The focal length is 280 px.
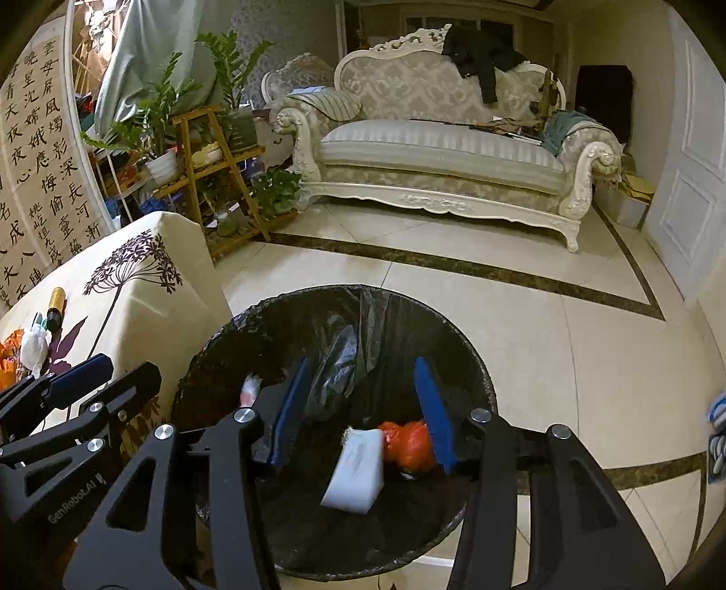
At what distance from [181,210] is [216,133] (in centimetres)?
52.6

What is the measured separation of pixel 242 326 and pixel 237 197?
123.5 centimetres

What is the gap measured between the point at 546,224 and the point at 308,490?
1.486m

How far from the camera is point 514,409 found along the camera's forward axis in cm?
67.2

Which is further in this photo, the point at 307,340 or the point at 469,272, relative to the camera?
the point at 469,272

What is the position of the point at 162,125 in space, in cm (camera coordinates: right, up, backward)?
(-88.6, 73.5, -82.1)

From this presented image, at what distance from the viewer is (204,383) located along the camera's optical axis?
0.229m

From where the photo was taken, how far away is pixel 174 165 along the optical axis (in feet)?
3.006

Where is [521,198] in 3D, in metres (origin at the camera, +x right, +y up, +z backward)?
(0.768, 0.460, -1.158)

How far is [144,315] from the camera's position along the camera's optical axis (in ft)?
0.648

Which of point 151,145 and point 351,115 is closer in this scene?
point 151,145

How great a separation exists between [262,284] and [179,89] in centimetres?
103.6

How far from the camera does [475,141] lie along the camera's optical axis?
3.580 feet

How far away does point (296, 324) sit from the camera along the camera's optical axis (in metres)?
0.300

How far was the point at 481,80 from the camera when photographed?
4.095 ft

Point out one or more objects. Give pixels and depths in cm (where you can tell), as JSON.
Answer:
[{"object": "orange bag", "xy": [408, 443], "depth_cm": 21.3}, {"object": "blurred white block", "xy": [356, 472]}]

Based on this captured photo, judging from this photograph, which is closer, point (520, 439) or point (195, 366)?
point (520, 439)

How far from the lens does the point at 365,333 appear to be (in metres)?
0.278
